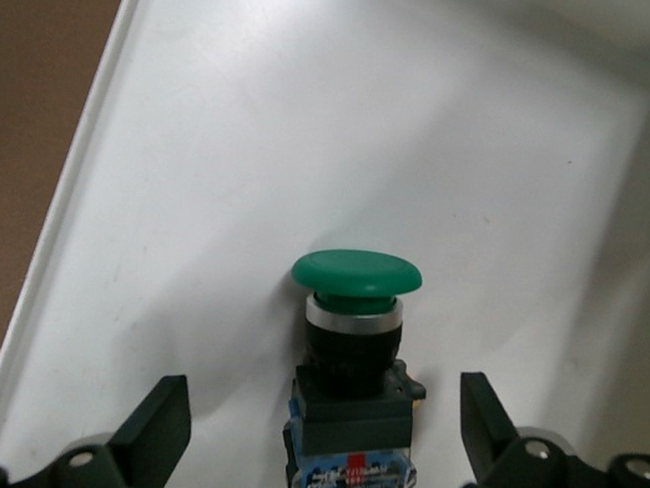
(1) How should I move — left/right, up/down — so the gripper aims at the green-capped button at pixel (353, 338)?
Solution: Right 1.0 centimetres and up 2.6 centimetres.
(2) How far off is the green-capped button at pixel (353, 338) from whoever took this picture?
Solution: 13.5 centimetres.
